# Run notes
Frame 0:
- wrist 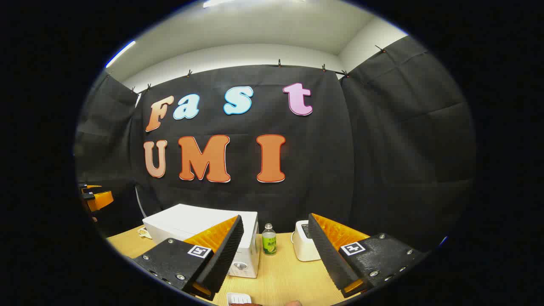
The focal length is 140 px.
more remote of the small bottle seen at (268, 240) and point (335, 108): Point (335, 108)
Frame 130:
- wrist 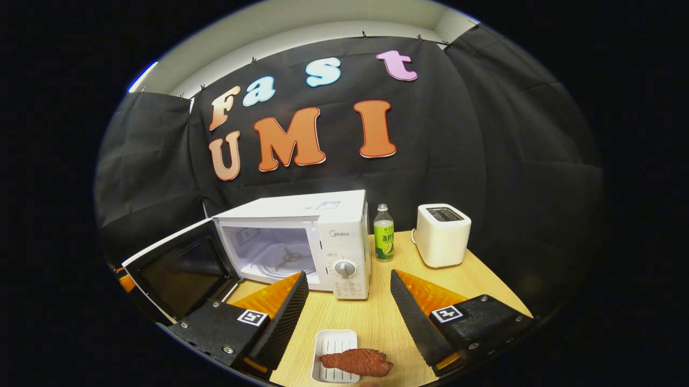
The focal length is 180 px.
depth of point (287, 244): 61.7 cm
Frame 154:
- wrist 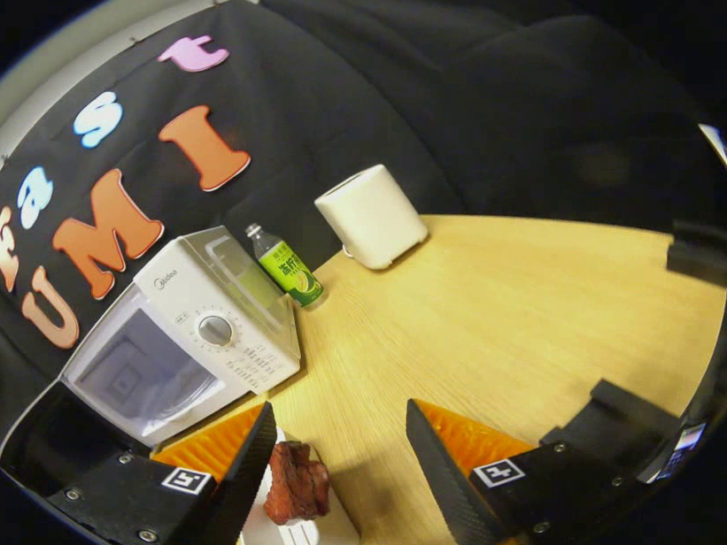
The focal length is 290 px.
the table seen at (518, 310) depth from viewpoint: 22.2 cm
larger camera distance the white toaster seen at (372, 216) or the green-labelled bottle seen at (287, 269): The green-labelled bottle
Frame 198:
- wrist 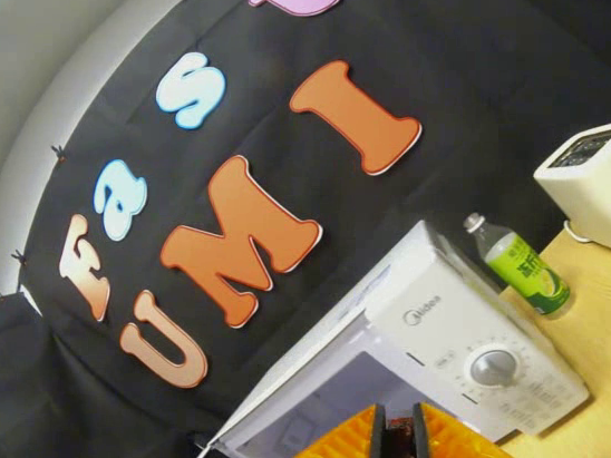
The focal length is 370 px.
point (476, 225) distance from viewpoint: 43.2 cm
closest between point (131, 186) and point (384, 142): Point (384, 142)
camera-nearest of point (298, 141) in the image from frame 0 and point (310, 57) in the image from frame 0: Point (298, 141) in the image from frame 0
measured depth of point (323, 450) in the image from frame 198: 9.4 cm
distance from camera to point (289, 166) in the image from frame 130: 77.1 cm
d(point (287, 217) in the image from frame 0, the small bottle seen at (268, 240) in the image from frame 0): 30.3 cm
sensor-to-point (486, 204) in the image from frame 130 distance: 64.8 cm
